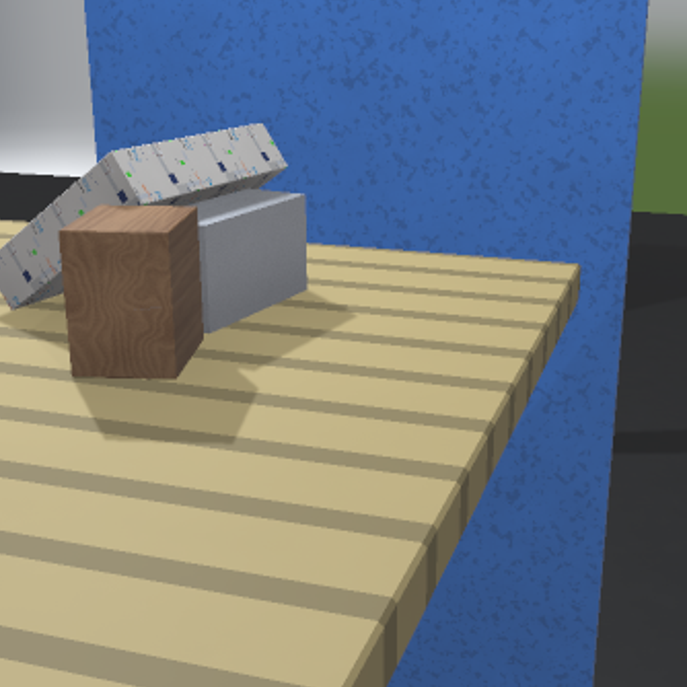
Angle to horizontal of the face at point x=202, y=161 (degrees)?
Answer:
55
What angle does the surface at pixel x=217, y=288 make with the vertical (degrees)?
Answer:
0
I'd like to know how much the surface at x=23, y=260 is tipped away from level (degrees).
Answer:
90
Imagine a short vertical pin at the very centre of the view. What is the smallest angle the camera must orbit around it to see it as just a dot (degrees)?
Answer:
72
